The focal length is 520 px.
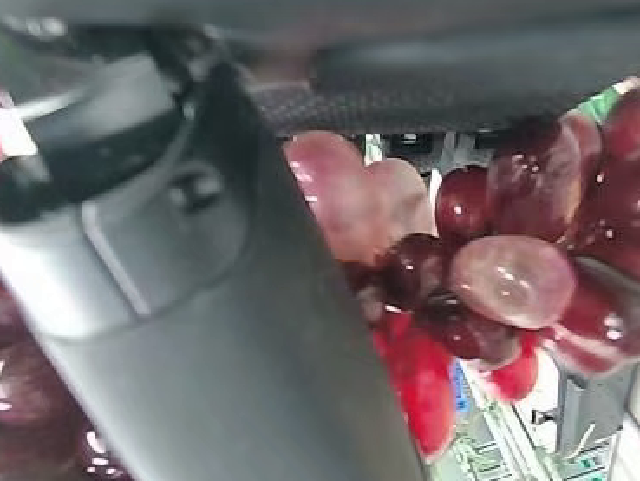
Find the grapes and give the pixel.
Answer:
[554, 275]

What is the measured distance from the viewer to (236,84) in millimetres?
63

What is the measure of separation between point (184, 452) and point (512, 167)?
0.07m

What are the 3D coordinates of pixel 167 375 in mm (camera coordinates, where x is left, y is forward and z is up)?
(17, 59, -15)

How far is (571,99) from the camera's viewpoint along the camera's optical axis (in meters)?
0.08

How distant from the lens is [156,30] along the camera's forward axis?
0.194 ft

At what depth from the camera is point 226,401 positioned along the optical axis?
60 millimetres

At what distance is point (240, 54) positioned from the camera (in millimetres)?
64

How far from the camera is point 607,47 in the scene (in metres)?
0.06

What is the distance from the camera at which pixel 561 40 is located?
0.200 ft

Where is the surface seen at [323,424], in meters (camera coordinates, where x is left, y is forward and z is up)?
(0.000, 0.063, -0.023)

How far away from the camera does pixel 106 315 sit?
0.06 m

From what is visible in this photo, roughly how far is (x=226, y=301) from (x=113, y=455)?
0.212ft

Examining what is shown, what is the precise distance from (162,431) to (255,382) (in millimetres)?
13
